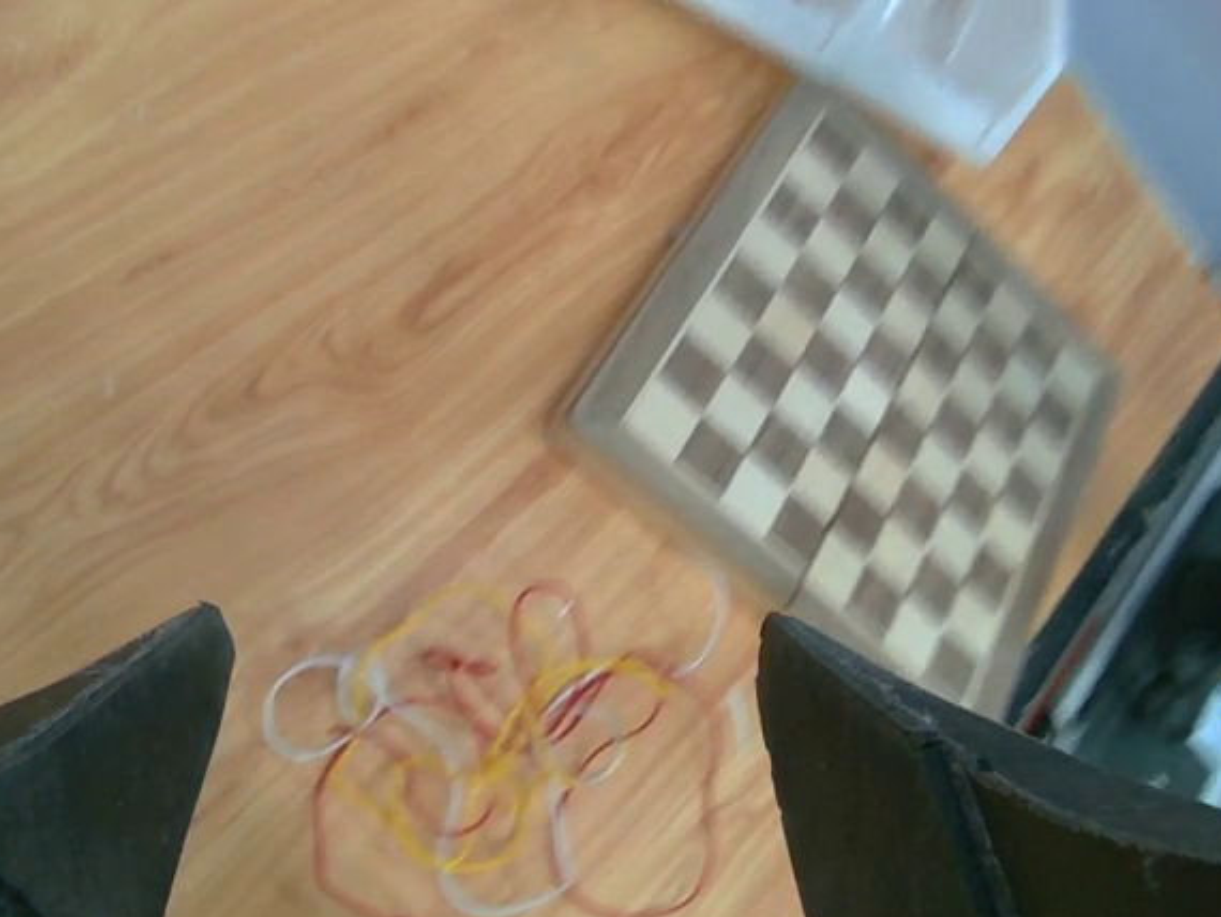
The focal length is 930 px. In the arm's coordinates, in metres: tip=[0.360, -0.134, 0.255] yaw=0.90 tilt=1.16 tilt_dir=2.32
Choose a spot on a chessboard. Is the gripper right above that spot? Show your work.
Chessboard: at (849, 395)
Spot straight below the gripper: (289, 700)
Gap right in the image ~ 0.280 m
Gap up in the image ~ 0.165 m
Image right, in the arm's axes = (cos(yaw), sin(yaw)) = (cos(0.90), sin(0.90)) = (0.622, 0.783)
Image up, in the arm's axes = (-sin(yaw), cos(yaw)) = (-0.783, 0.622)
Move = gap right * image right + gap up * image up = 0.280 * (0.622, 0.783) + 0.165 * (-0.783, 0.622) = (0.045, 0.322) m
New position = tip + move = (0.360, -0.134) + (0.045, 0.322) = (0.405, 0.188) m
Distance to move = sqrt(0.045**2 + 0.322**2) = 0.325 m
Lined up (within 0.02 m)? 0.325 >= 0.02, so no
